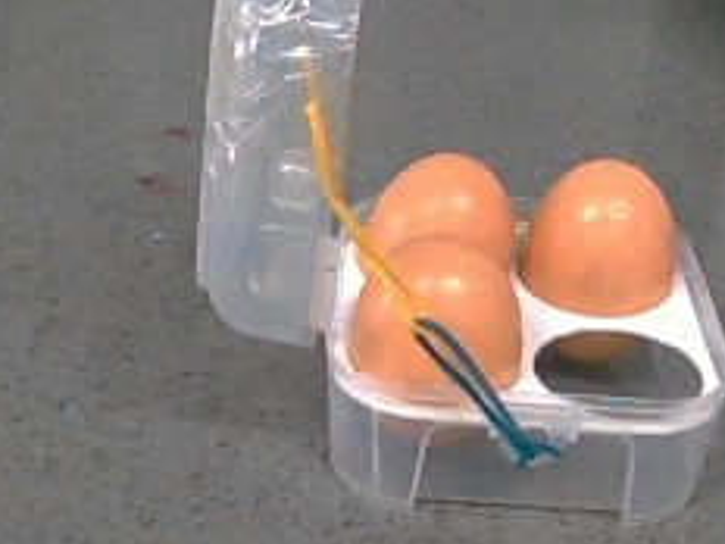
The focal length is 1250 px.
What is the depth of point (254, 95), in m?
0.264
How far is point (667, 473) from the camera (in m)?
0.305
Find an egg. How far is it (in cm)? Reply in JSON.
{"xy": [445, 195], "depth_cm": 33.2}
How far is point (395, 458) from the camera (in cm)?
30.5
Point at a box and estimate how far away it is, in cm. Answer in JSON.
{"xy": [632, 417], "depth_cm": 29.4}
